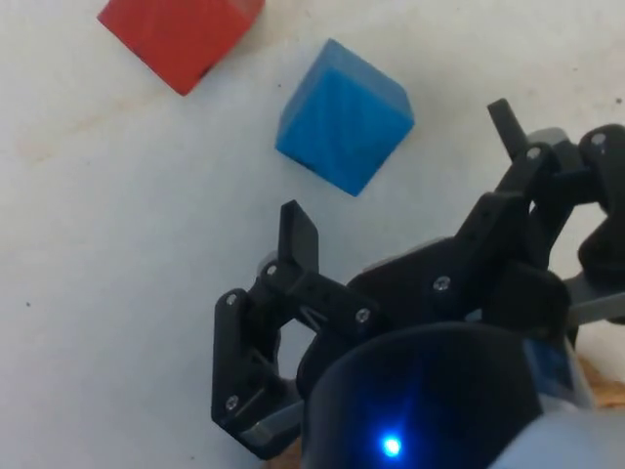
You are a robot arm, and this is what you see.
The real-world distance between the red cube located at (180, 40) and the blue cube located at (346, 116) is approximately 0.08 meters.
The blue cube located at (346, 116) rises 0.05 meters from the tabletop.
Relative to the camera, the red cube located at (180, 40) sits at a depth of 0.26 meters.
